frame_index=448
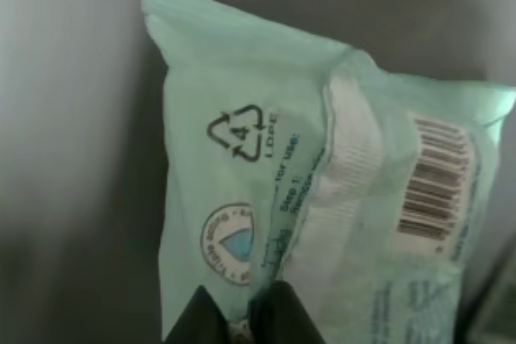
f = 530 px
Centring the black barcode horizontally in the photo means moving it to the left.
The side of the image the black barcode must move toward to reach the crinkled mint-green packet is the left.
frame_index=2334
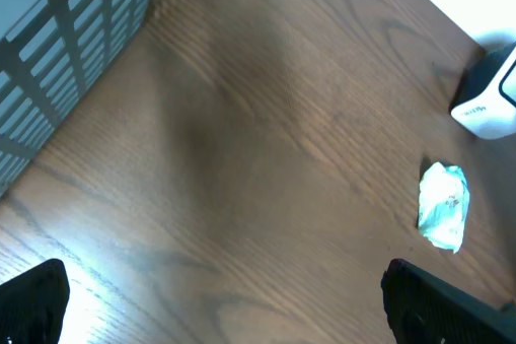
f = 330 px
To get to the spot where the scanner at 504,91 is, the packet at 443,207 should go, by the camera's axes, 7.1 centimeters to the right, 16.1 centimeters up and 2.0 centimeters back.
